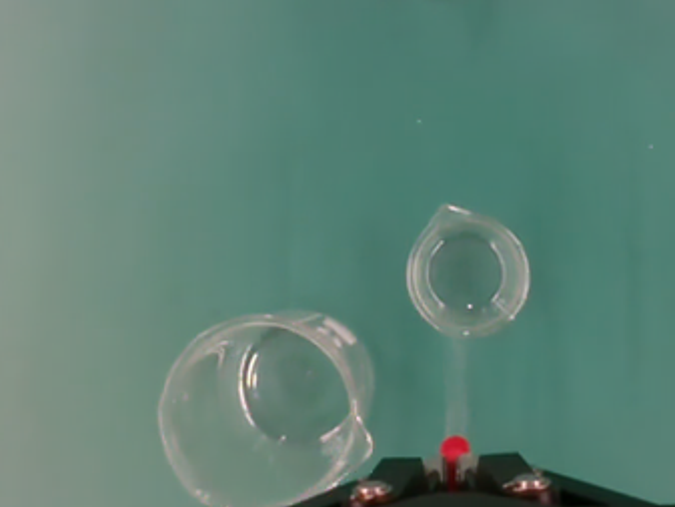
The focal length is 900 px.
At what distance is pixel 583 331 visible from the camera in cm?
49.1

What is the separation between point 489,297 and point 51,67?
0.28 meters

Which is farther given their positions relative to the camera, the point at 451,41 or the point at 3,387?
the point at 3,387

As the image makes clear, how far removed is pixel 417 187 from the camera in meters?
0.50

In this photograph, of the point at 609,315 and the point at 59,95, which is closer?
the point at 609,315

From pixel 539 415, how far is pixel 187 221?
22.5 cm

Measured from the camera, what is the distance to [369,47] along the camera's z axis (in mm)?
508

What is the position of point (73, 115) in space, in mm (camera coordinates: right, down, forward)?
(-146, -77, 531)

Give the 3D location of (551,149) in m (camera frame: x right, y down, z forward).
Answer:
(0.119, -0.058, 0.494)

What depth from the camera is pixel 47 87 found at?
0.53 m

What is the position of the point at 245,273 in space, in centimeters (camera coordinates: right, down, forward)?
(-5.1, 1.1, 51.7)

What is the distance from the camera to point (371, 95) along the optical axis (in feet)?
1.67

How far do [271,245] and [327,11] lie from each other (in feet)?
0.44

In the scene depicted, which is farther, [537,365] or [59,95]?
[59,95]

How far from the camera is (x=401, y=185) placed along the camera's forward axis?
505 millimetres

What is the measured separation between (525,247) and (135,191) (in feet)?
0.72

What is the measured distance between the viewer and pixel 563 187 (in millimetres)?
493

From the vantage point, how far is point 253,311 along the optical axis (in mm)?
517

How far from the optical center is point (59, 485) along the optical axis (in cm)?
53.1

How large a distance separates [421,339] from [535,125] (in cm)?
13.6

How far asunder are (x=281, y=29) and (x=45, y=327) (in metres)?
0.21
